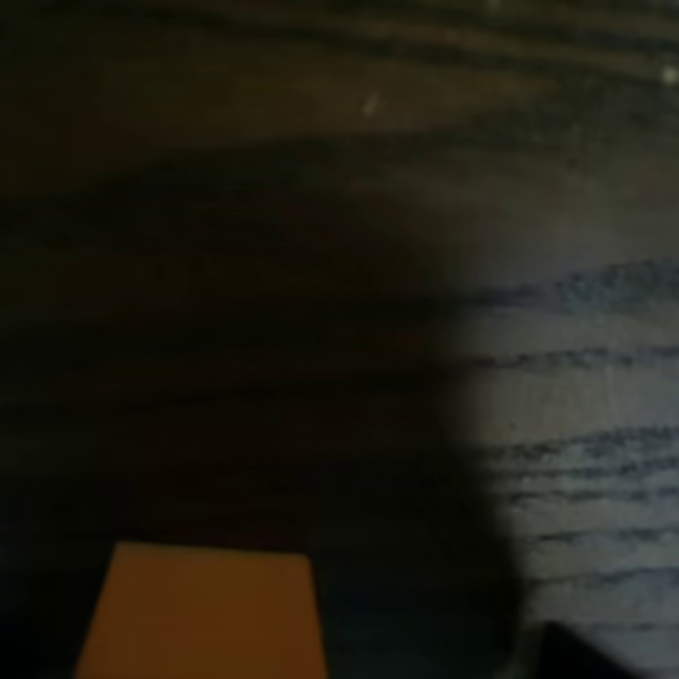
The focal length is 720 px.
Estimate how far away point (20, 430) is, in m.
0.088
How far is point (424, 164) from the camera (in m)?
0.079
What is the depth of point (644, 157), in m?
0.080
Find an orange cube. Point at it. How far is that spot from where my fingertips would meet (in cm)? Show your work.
Where the fingertips would meet: pixel (266, 662), depth ≈ 9.6 cm
Orange cube: pixel (199, 675), depth ≈ 7.0 cm
Ahead = object depth - fingertip depth = 7.0 - 9.6 = -2.6 cm
Right of the fingertips ≈ -0.7 cm
Down from the fingertips ≈ -0.8 cm
Distance = sqrt(ahead^2 + right^2 + down^2) = sqrt((-2.6)^2 + (-0.7)^2 + (-0.8)^2) = 2.8 cm
